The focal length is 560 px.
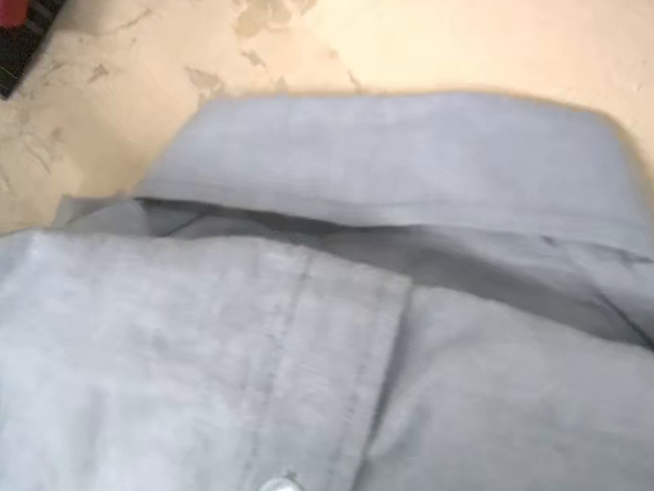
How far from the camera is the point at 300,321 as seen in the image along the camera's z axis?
13.4cm

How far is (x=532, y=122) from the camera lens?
6.98 inches

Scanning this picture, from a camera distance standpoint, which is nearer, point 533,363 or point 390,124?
point 533,363

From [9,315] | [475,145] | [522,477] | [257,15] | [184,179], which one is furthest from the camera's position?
[257,15]

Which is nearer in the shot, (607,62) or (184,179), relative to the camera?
(607,62)

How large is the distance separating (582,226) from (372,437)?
7.9 centimetres

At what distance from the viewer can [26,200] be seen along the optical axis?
262 mm

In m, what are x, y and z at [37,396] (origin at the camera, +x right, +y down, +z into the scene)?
(-0.081, 0.039, 0.144)

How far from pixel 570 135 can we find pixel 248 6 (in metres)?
0.14

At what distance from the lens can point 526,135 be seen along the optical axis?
176mm

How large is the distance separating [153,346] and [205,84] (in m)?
0.13

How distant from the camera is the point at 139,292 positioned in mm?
142

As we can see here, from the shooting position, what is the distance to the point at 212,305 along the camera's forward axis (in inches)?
5.44

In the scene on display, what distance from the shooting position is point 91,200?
0.23m

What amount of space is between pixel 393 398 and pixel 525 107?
0.314 feet

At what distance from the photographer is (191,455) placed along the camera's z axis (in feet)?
0.42

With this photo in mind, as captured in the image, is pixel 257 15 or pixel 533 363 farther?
pixel 257 15

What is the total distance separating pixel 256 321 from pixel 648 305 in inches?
3.92

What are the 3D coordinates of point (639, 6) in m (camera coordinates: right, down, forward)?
(0.087, -0.062, 0.182)

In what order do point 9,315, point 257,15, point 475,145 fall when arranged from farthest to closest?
point 257,15 → point 475,145 → point 9,315

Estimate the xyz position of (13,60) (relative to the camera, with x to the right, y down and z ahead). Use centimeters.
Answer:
(-15.7, -8.5, 27.9)

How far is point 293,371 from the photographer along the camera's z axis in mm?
131

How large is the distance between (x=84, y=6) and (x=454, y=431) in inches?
10.33
